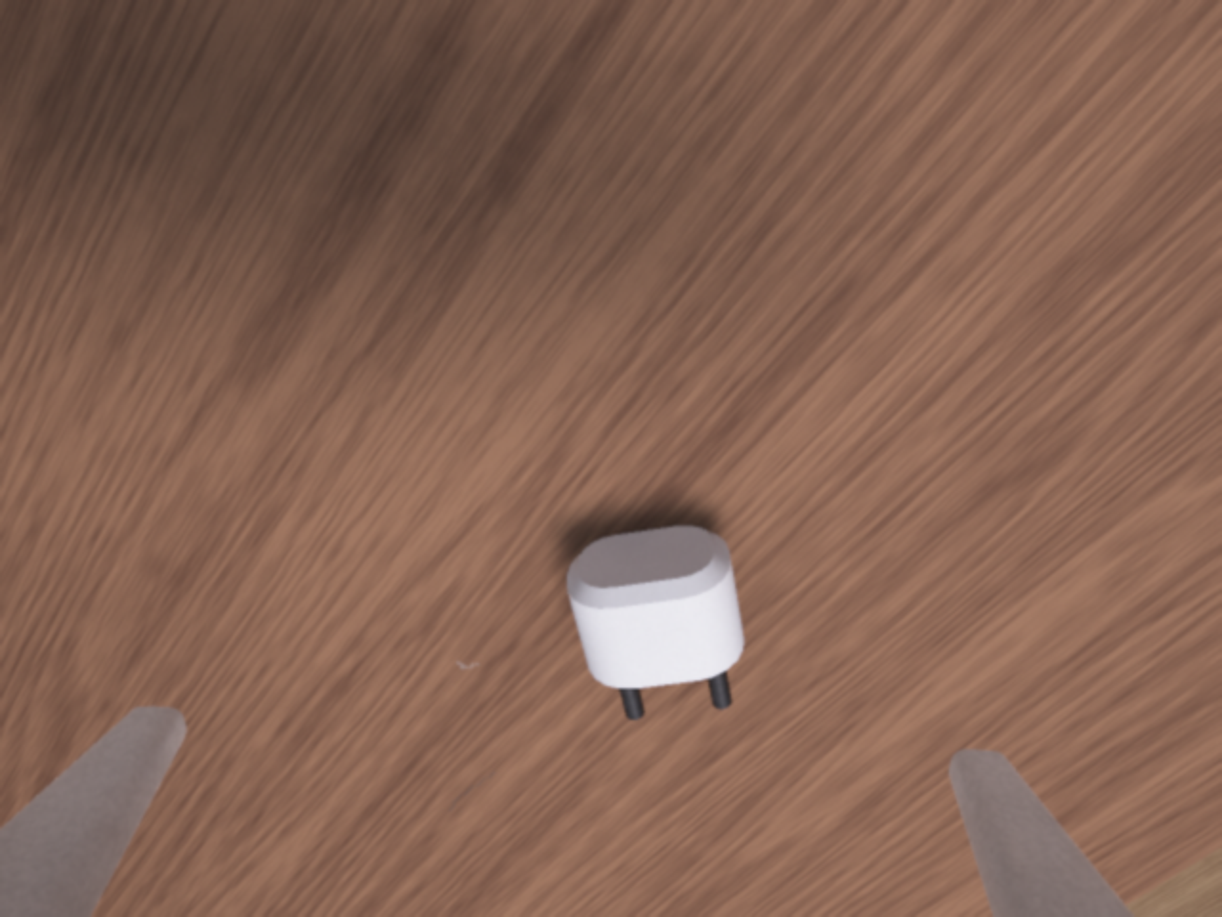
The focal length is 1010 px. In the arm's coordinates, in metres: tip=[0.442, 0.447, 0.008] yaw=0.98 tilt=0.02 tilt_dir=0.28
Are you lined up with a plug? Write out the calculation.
Plug: at (657, 612)
Going straight down, the gripper lands at: (592, 387)
Gap right in the picture ≈ 0.014 m
Gap up in the picture ≈ -0.035 m
Picture right, in the arm's axes = (cos(yaw), sin(yaw)) = (cos(0.98), sin(0.98)) = (0.557, 0.830)
Picture up, in the arm's axes = (-sin(yaw), cos(yaw)) = (-0.830, 0.557)
Move = gap right × picture right + gap up × picture up = 0.014 × (0.557, 0.830) + (-0.035) × (-0.830, 0.557) = (0.037, -0.008) m
New position = tip + move = (0.442, 0.447) + (0.037, -0.008) = (0.479, 0.439) m
Distance to move = √(0.037² + (-0.008)²) = 0.038 m
Lined up (within 0.02 m)? 0.038 ≥ 0.02, so no
